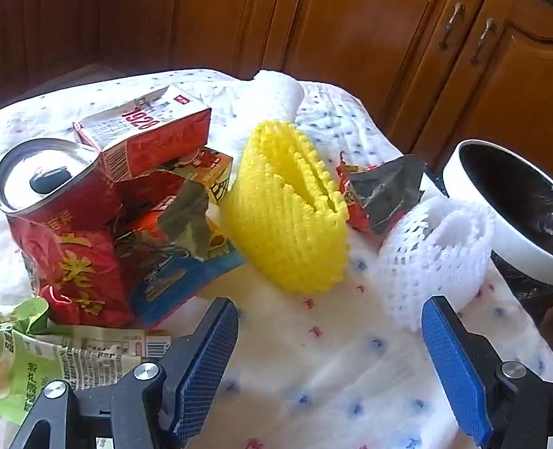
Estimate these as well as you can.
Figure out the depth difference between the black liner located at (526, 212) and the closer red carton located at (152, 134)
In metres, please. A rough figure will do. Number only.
0.17
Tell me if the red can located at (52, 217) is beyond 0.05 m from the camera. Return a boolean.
true
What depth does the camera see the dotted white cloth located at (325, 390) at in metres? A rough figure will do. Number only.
0.17
